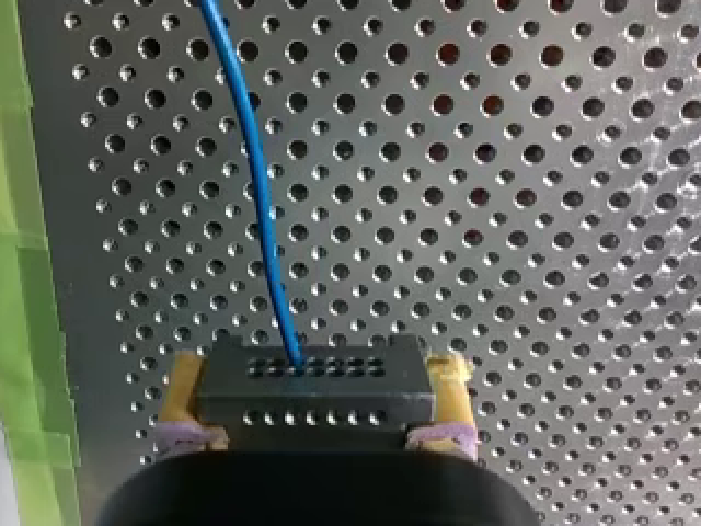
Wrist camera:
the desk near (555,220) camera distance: 0.312m
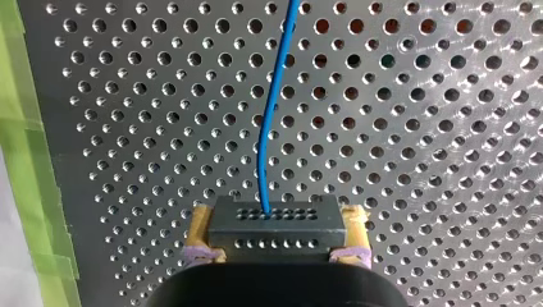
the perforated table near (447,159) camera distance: 0.266m
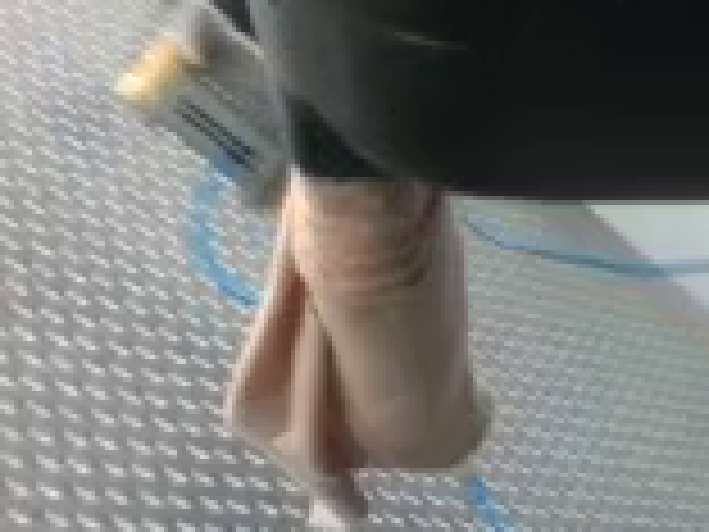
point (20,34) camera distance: 0.819m
